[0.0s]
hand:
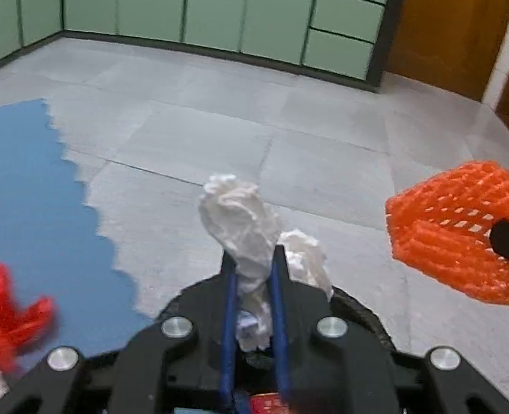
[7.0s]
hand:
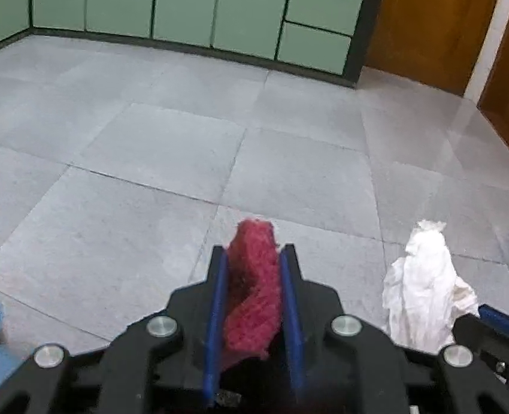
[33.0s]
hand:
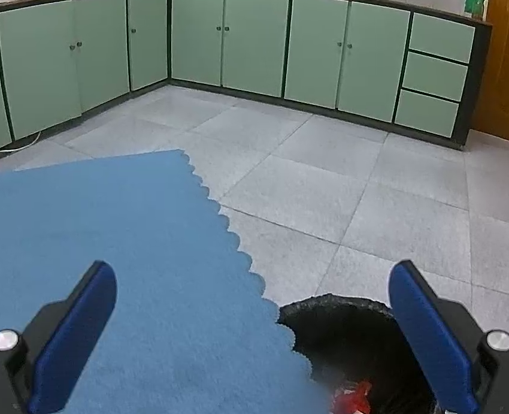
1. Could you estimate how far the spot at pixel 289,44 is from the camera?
2116 mm
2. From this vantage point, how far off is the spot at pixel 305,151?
1825 mm
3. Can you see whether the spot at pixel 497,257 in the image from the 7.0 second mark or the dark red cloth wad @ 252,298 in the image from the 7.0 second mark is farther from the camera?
the spot at pixel 497,257 in the image from the 7.0 second mark
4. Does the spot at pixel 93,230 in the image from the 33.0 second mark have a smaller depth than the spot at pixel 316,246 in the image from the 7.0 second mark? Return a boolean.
true
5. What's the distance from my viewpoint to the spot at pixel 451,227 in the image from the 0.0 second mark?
148 mm
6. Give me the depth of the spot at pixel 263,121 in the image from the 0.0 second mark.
1520 mm
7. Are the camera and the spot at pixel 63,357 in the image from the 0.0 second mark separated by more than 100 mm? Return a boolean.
false
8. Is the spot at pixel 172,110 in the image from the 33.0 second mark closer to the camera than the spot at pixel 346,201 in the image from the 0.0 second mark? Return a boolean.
false
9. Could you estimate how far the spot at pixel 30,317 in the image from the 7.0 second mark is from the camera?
667 mm
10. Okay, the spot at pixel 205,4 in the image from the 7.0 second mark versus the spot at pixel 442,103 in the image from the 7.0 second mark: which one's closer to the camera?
the spot at pixel 205,4 in the image from the 7.0 second mark
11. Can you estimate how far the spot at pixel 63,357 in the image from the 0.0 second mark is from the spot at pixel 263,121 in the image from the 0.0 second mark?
1508 mm
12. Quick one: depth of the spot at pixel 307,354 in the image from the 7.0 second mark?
74 mm
